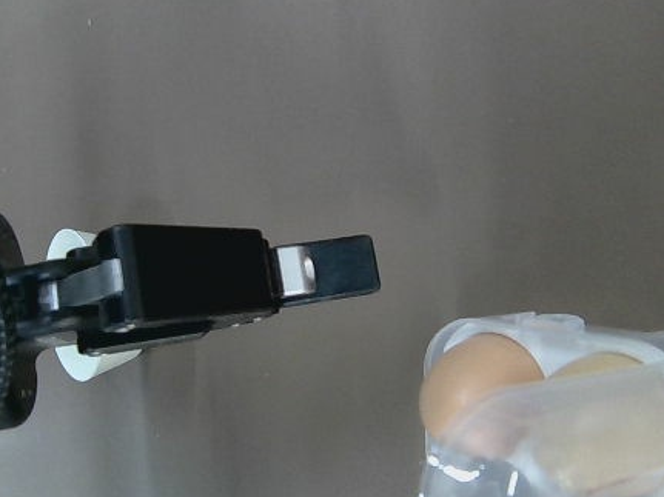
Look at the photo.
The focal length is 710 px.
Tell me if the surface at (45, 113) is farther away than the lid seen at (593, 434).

Yes.

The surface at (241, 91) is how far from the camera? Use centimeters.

Roughly 42.5 cm from the viewpoint.

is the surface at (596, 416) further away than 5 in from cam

Yes.

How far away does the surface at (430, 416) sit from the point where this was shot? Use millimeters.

I'd estimate 249 mm.

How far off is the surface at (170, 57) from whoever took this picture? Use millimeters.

Looks like 486 mm.

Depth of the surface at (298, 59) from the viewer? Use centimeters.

I'd say 38.2 cm.

